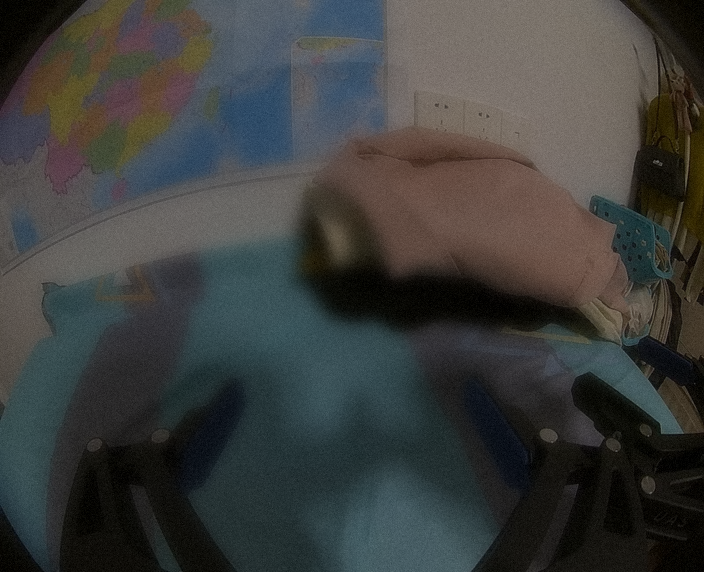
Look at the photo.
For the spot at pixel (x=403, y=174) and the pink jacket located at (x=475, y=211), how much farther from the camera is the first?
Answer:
The gap is 2.0 inches.
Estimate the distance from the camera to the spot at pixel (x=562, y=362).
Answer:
That's 10.1 inches.
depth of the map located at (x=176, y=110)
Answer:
Roughly 10.7 inches from the viewpoint.
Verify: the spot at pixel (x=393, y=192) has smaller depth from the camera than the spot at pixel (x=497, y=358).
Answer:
Yep
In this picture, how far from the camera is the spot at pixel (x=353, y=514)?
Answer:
Its depth is about 5.9 inches.
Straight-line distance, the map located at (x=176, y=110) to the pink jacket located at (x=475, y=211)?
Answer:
The distance is about 17.9 inches.
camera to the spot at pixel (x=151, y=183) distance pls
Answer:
That's 12.1 inches.
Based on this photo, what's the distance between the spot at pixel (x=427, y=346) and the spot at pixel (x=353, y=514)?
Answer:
I get 7.7 inches.
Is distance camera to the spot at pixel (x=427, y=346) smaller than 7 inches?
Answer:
Nope
